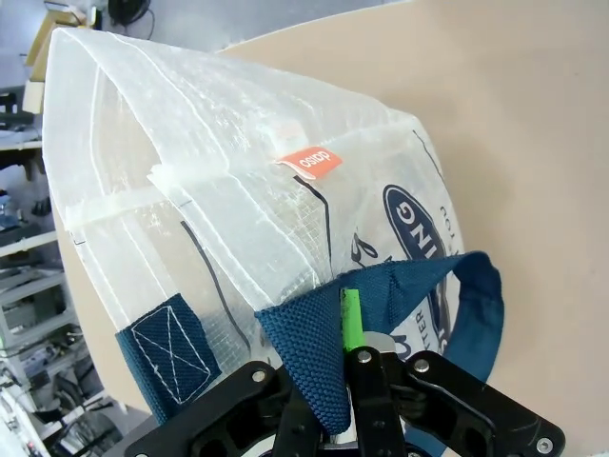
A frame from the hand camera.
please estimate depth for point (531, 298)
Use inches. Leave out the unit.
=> 12.5
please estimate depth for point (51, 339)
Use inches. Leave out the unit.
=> 78.2
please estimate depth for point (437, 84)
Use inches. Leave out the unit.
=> 12.4
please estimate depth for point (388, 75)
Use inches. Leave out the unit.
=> 13.0
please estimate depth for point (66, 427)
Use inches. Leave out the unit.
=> 67.1
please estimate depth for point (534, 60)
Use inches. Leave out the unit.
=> 10.6
